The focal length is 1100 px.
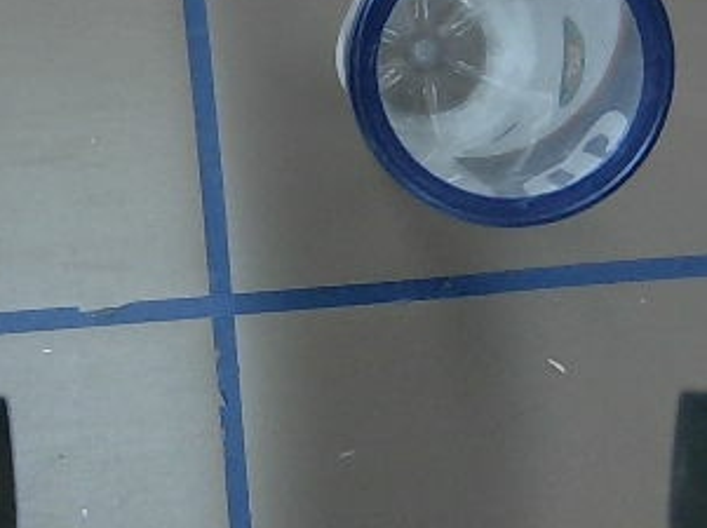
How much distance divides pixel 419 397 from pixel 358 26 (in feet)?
0.702

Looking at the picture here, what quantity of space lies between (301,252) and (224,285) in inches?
1.46

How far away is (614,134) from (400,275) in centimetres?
16.0

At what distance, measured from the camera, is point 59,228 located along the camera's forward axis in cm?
47.1

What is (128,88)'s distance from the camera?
1.506 feet

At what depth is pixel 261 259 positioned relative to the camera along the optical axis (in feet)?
1.586

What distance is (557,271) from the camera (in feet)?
1.632

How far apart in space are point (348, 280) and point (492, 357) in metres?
0.074

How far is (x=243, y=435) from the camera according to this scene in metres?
0.503

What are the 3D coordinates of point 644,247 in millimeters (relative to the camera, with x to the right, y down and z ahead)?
(128, -8, 498)

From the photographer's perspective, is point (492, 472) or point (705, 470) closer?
point (705, 470)

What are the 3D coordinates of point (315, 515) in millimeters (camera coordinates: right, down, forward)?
(-18, 114, 516)

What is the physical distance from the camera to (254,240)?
1.578 ft

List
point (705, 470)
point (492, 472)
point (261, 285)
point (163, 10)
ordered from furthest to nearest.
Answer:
point (492, 472), point (261, 285), point (163, 10), point (705, 470)

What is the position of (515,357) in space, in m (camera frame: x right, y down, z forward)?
(0.072, 0.041, 0.505)

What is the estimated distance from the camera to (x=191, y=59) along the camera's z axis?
1.505 feet

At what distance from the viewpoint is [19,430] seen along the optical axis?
492 mm

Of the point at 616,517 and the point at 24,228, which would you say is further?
the point at 616,517

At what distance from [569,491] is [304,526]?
0.400ft

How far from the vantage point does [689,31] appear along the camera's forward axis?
0.477 meters

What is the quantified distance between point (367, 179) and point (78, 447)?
0.581 ft

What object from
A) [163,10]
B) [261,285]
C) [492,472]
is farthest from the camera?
[492,472]

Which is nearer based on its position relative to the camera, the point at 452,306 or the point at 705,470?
the point at 705,470
